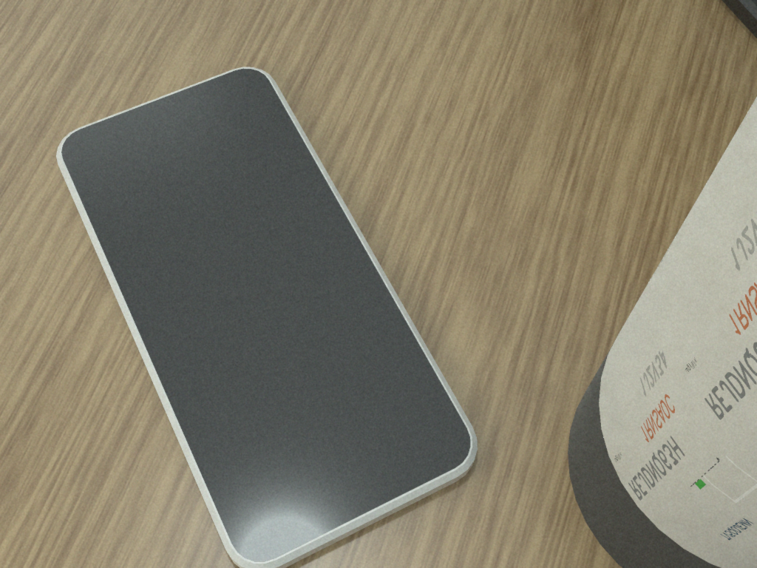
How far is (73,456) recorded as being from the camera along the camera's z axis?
0.901 feet

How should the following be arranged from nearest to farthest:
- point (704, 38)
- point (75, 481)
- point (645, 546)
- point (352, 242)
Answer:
point (645, 546) < point (75, 481) < point (352, 242) < point (704, 38)

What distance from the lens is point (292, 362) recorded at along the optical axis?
0.918 ft

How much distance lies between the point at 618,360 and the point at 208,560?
0.118 meters

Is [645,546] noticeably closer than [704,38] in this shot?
Yes

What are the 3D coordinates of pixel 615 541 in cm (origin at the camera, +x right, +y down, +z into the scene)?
(6.0, 6.5, 25.6)

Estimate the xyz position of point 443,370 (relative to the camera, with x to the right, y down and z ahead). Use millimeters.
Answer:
(19, 25, 288)

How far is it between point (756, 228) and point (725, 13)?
0.752ft

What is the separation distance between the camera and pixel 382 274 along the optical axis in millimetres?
293

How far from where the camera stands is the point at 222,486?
264 mm

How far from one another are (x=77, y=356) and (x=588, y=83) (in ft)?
0.607

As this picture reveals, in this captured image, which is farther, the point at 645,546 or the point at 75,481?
the point at 75,481

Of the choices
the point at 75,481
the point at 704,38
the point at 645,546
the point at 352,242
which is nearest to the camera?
the point at 645,546

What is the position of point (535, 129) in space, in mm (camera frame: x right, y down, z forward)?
(51, -50, 327)

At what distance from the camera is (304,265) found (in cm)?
29.3

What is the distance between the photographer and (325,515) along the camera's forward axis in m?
0.261

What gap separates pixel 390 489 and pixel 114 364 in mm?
87

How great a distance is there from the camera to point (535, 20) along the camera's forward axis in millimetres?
347

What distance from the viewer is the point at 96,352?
289 millimetres

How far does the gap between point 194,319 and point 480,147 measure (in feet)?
0.352

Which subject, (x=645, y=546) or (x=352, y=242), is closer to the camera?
(x=645, y=546)

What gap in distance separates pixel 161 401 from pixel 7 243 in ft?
0.244

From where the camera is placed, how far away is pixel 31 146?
12.58 inches
